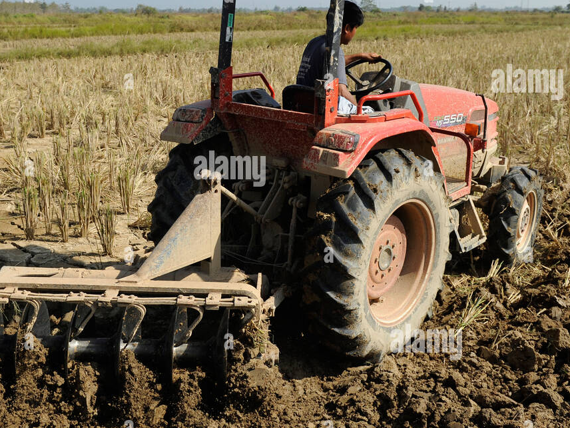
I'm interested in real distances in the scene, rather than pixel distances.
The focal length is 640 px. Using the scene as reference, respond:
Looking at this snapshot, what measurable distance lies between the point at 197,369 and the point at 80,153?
394 cm

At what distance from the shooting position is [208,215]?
337 cm

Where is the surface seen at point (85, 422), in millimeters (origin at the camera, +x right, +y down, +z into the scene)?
(-947, 989, 3012)

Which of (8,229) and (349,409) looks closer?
(349,409)

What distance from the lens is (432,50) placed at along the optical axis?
17262 mm

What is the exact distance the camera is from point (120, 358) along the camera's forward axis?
3.04m

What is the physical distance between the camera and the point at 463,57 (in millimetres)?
15371

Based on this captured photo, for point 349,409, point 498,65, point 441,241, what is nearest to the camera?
point 349,409

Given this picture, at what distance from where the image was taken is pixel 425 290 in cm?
403

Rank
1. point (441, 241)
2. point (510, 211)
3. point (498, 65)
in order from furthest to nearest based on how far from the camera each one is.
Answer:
1. point (498, 65)
2. point (510, 211)
3. point (441, 241)

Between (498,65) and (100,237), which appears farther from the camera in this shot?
(498,65)

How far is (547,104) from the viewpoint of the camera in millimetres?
9860

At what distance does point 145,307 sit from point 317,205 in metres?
1.02

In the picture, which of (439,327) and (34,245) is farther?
(34,245)

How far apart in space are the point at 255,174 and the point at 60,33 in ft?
63.9

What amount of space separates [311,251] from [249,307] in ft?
1.43

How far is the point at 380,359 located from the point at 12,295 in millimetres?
1983

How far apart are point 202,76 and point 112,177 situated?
19.1 feet

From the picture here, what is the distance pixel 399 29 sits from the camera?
88.0ft

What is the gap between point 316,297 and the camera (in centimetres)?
326

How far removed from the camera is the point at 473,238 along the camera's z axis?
473cm

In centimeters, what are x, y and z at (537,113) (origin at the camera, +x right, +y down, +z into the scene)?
(345, -139, 913)

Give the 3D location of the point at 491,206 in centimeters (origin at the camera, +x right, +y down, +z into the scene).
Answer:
(159, -6, 514)
